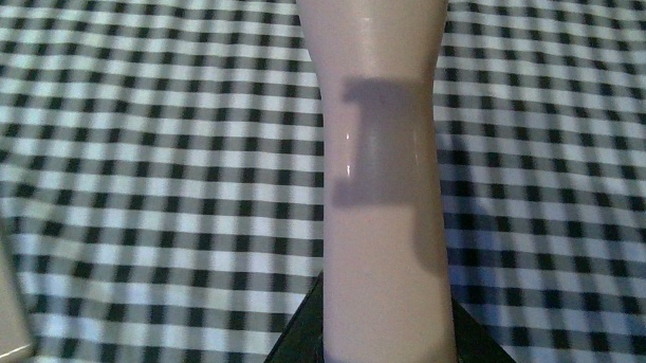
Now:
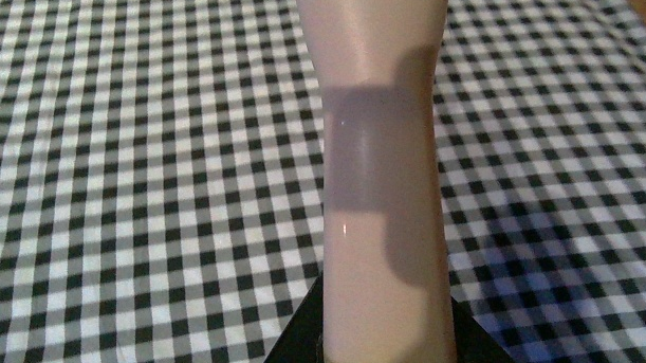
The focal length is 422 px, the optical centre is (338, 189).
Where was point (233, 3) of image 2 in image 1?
out of view
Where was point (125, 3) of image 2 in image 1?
out of view
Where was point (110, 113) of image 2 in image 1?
[292, 28]
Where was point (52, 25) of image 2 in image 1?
out of view
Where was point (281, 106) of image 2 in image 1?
[485, 62]
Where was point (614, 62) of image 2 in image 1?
out of view
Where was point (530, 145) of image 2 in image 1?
out of view
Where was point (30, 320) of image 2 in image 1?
[196, 239]
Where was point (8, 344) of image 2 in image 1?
[175, 259]
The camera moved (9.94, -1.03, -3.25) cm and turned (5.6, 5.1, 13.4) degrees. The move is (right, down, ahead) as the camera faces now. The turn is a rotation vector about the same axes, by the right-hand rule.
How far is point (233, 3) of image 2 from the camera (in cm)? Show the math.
Match in image 1: out of view, so can't triangulate
Depth by eye ≈ 39.0 cm
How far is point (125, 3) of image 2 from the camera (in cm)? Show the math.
Match in image 1: out of view, so can't triangulate
Depth by eye ≈ 39.0 cm
